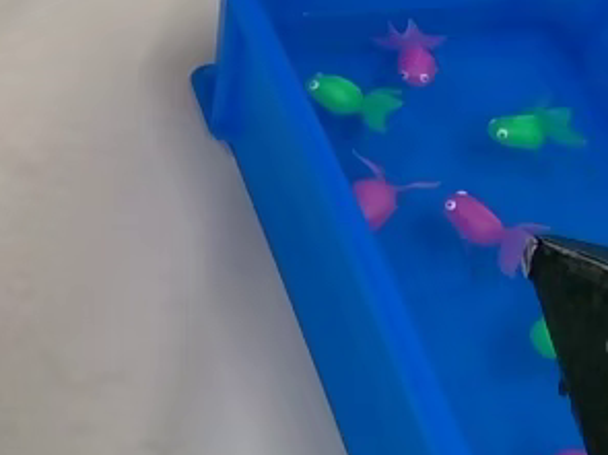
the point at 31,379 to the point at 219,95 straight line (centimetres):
13.1
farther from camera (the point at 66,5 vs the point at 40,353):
point at 66,5
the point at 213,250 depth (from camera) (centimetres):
31.9
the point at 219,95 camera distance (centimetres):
32.1
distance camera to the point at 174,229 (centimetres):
32.2
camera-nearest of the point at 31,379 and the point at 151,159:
point at 31,379
